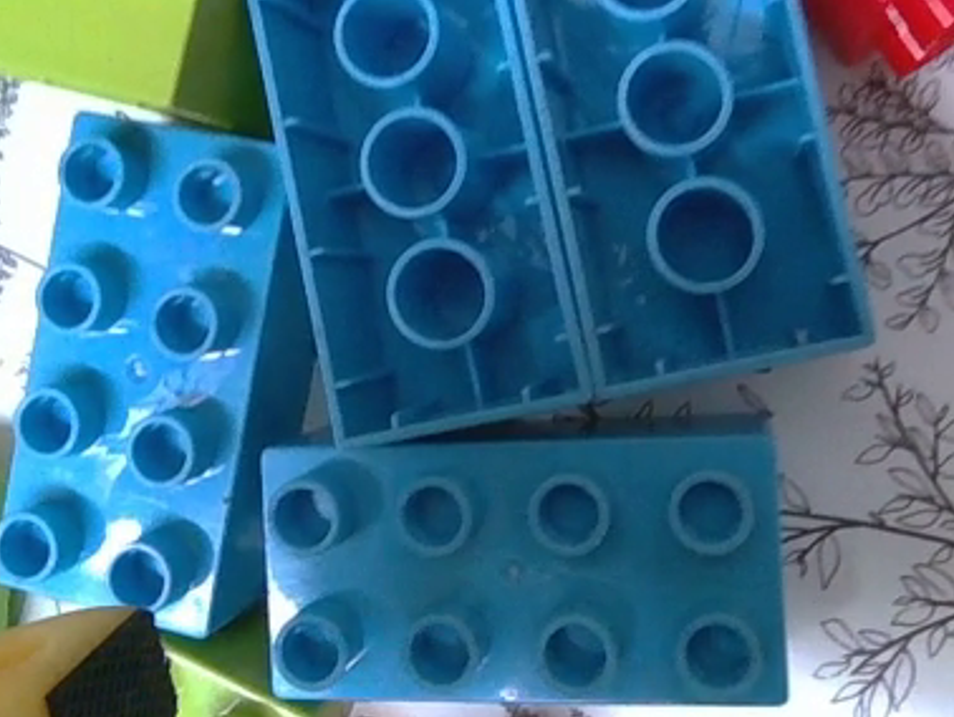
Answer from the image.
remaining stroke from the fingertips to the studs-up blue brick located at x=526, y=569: 0.021 m
